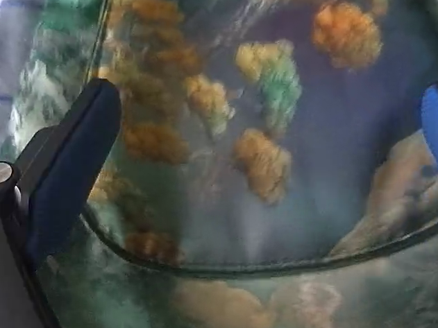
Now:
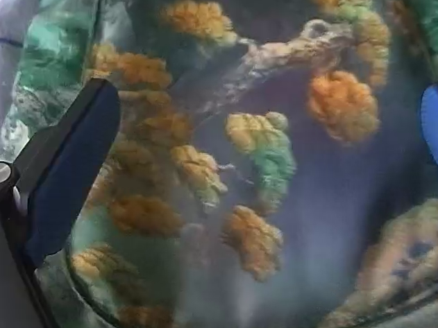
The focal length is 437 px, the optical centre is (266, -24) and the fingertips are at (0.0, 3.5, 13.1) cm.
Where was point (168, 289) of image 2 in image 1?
[175, 218]
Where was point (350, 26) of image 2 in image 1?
out of view
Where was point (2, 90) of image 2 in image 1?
[22, 46]
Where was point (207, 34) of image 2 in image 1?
out of view
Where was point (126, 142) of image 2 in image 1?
[138, 73]
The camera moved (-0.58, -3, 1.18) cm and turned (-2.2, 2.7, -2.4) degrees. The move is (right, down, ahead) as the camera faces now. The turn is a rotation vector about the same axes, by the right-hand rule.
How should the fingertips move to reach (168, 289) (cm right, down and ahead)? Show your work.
In image 1: (175, 218)
Lens distortion: too large to triangulate
Estimated depth ≈ 10.8 cm
Right of the camera ≈ -3.1 cm
Down from the camera ≈ 9.8 cm
From the fingertips = (right, down, depth) - fingertips = (-3.1, 9.8, 10.8) - (0.0, 3.5, 13.1) = (-3.1, 6.3, -2.3) cm
Between the fingers? no
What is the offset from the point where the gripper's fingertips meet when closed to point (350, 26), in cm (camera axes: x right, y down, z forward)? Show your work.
In image 1: out of view, so can't triangulate
Estimated depth ≈ 17.3 cm
Right of the camera = (x - centre x) · depth / focal length = (350 - 266) · 17.3 / 437 = 3.3 cm
Down from the camera = (y - centre y) · depth / focal length = (26 - (-24)) · 17.3 / 437 = 2.0 cm
From the fingertips = (right, down, depth) - fingertips = (3.3, 2.0, 17.3) - (0.0, 3.5, 13.1) = (3.3, -1.5, 4.2) cm
Between the fingers? no
